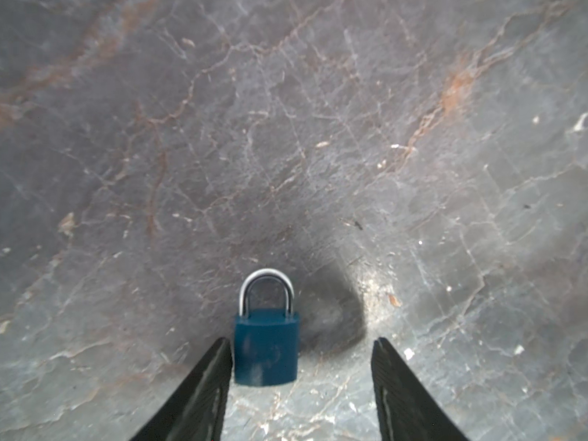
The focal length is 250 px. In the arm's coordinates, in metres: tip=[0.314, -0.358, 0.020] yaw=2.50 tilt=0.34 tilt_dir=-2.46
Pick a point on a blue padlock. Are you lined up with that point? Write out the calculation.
Blue padlock: pixel (266, 348)
Where the gripper would land: (297, 353)
Gap right in the picture: about -0.011 m
Gap up in the picture: about 0.005 m
Picture right, in the arm's axes = (cos(yaw), sin(yaw)) = (cos(2.50), sin(2.50)) = (-0.801, 0.598)
Picture up, in the arm's axes = (-sin(yaw), cos(yaw)) = (-0.598, -0.801)
Move = gap right * picture right + gap up * picture up = -0.011 * (-0.801, 0.598) + 0.005 * (-0.598, -0.801) = (0.006, -0.011) m
Target = tip + move = (0.314, -0.358) + (0.006, -0.011) = (0.320, -0.369) m
Length of the move = sqrt(0.006^2 + (-0.011)^2) = 0.013 m
Lined up (within 0.02 m)? 0.013 < 0.02, so yes
